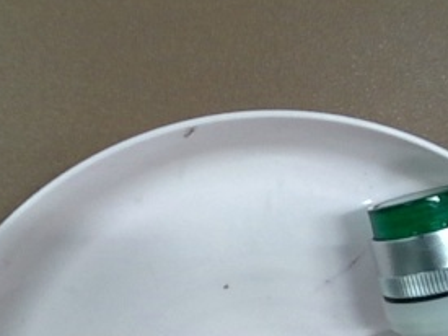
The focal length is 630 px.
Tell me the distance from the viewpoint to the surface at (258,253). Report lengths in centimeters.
16.6 centimeters
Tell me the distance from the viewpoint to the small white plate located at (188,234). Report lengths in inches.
6.5 inches
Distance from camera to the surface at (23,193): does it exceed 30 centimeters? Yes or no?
No
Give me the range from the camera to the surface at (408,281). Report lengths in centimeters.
14.4 centimeters
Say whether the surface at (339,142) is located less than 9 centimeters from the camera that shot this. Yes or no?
No
